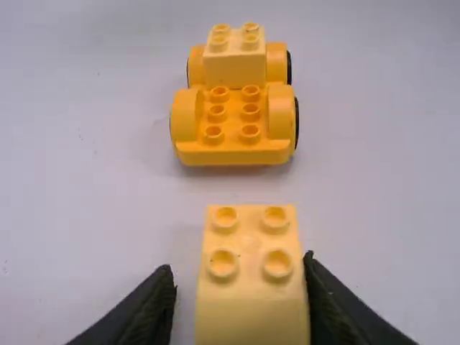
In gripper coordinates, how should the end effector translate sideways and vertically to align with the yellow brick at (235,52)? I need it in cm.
left: 0.1 centimeters, then up: 6.6 centimeters

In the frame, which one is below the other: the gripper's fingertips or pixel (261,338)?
pixel (261,338)

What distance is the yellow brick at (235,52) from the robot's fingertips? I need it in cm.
roughly 10.6 centimeters

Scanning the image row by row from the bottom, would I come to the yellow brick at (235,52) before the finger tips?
no

